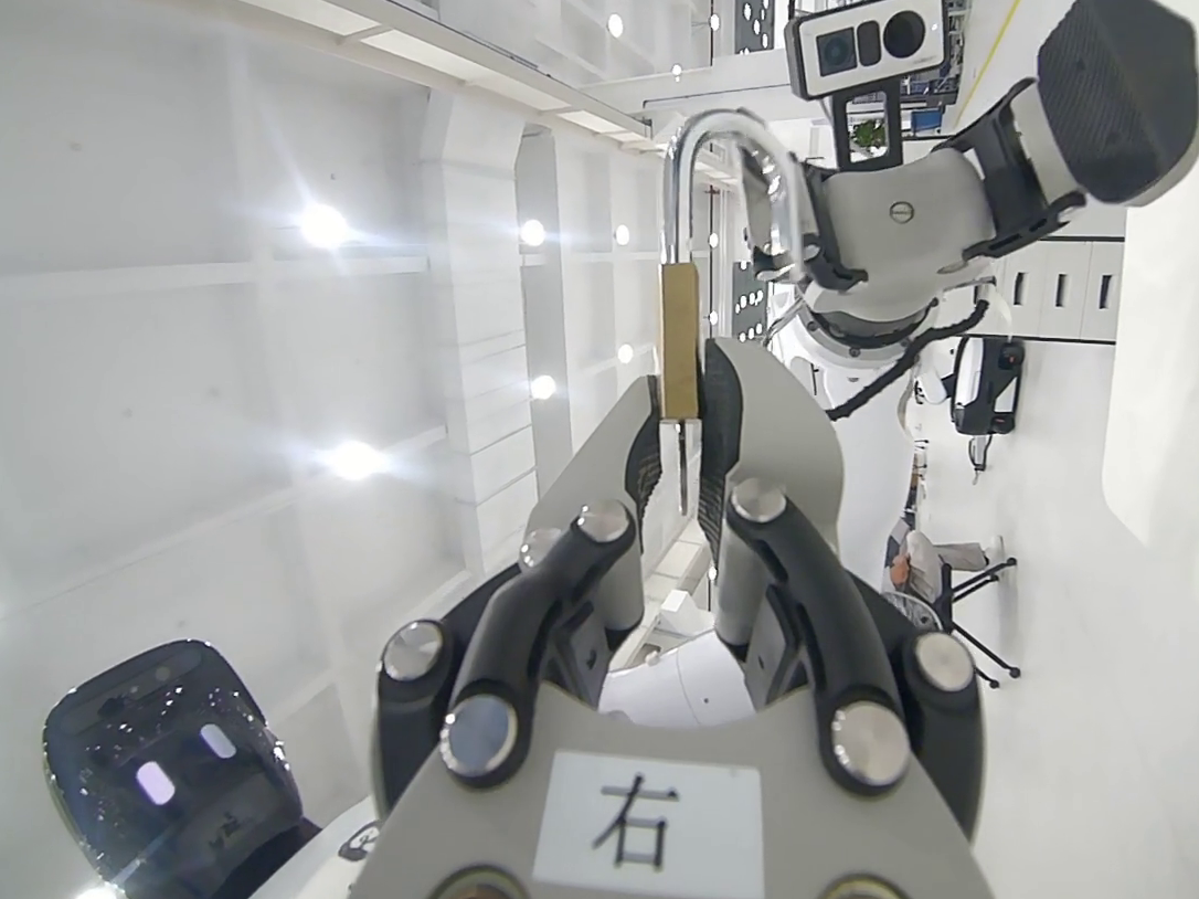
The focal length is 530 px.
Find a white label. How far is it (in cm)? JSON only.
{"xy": [622, 823], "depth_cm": 5.1}
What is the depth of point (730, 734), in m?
0.059
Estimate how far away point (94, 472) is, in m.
2.229
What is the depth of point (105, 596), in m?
2.259
